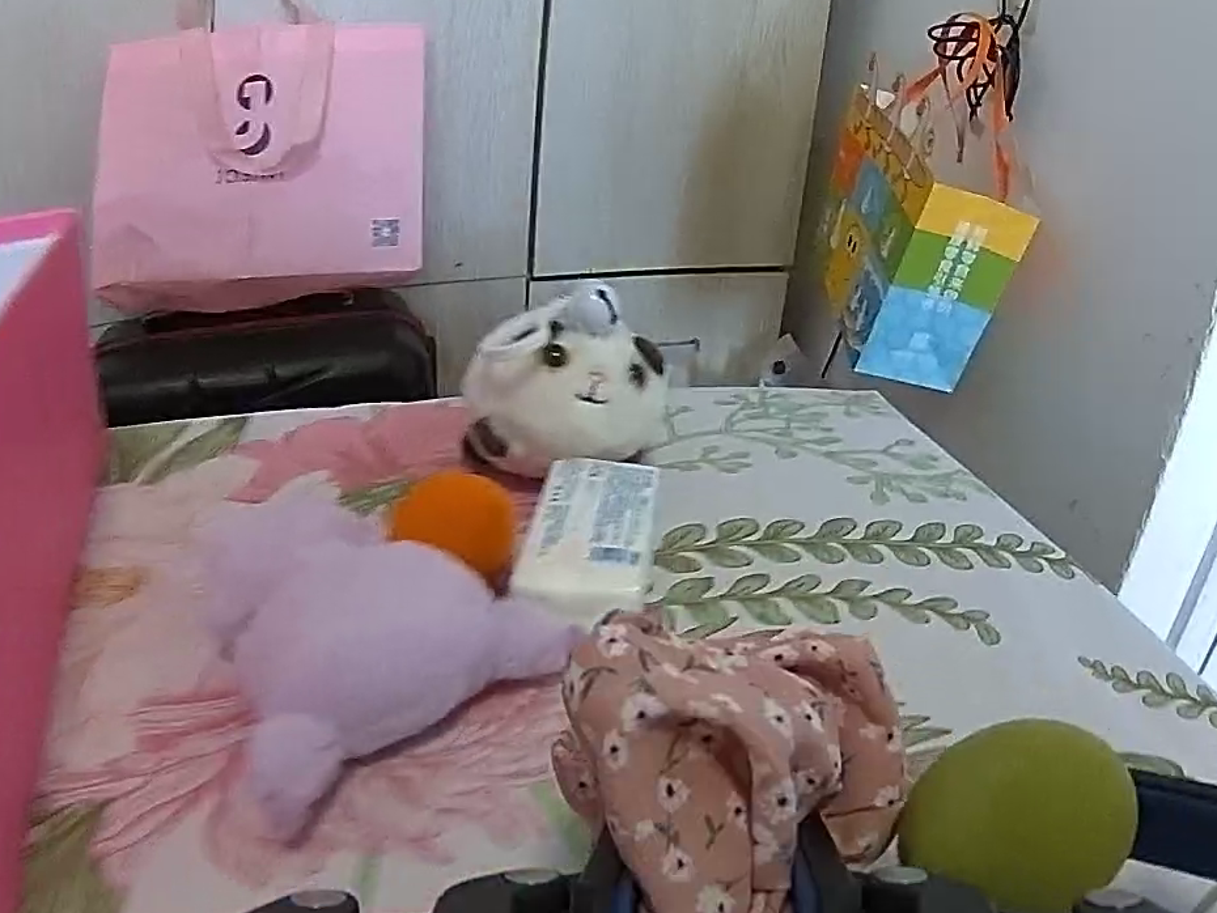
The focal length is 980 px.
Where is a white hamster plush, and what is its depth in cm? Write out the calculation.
Position in the image: (565, 394)
Edge pixels: (466, 413), (663, 357)
Apparent span = √((663 - 466)² + (413 - 357)²) = 205 px
True span ≈ 7.7 cm
Depth = focal length · true span / apparent span = 980 · 7.7 / 205 = 36.8 cm
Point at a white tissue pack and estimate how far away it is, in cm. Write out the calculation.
Position in the image: (592, 525)
Edge pixels: (525, 536), (653, 549)
Apparent span = √((653 - 525)² + (549 - 536)²) = 129 px
True span ≈ 4.2 cm
Depth = focal length · true span / apparent span = 980 · 4.2 / 129 = 31.9 cm
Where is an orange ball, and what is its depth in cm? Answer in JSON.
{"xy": [454, 518], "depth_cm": 29.2}
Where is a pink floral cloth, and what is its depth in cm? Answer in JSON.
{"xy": [736, 740], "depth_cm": 12.3}
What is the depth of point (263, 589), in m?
0.257
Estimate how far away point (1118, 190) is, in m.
0.673
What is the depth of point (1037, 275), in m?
0.778
